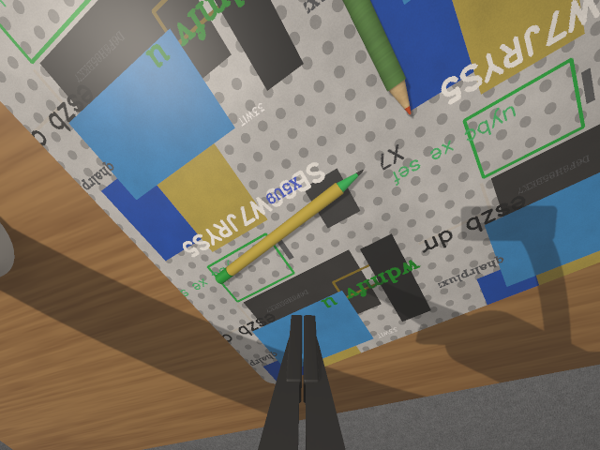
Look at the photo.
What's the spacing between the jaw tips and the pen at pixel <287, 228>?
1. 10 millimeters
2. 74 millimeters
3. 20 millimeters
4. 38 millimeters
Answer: 2
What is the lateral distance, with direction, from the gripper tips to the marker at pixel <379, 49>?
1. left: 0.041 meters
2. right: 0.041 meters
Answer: 2
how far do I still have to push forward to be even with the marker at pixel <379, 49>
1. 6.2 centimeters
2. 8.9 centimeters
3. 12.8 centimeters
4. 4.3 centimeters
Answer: 1
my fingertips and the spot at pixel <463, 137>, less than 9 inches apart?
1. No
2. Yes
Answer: 2
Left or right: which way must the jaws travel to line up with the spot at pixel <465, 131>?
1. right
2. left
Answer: 1
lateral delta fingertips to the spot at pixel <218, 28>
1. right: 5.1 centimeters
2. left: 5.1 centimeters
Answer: 2
